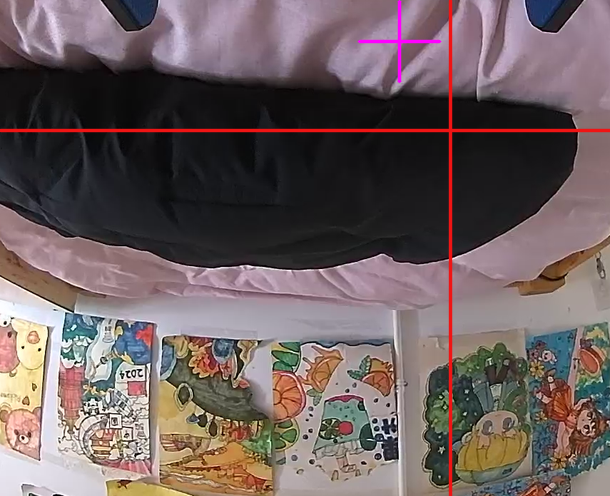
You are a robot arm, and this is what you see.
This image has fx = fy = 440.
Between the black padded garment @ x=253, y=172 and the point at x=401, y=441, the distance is 82 centimeters.
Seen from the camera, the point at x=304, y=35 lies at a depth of 22 centimeters.
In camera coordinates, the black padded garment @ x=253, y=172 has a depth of 24 centimeters.
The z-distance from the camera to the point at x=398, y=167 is 23 centimeters.
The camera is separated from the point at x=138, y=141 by 24 centimeters.
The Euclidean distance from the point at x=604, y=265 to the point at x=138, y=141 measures 114 centimeters.
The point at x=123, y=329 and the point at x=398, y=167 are 93 centimeters apart.
